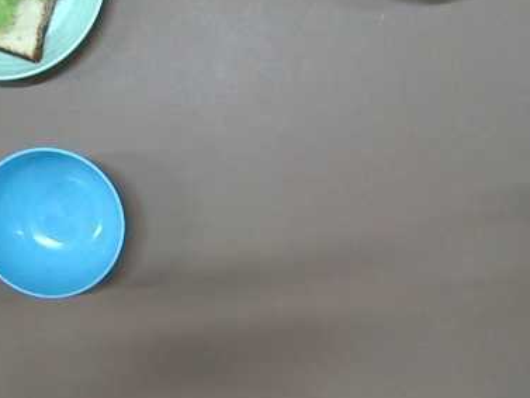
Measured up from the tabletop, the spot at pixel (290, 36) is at 0.00 meters.
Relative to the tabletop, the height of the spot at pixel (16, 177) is 0.04 meters.
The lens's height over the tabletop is 0.53 meters.
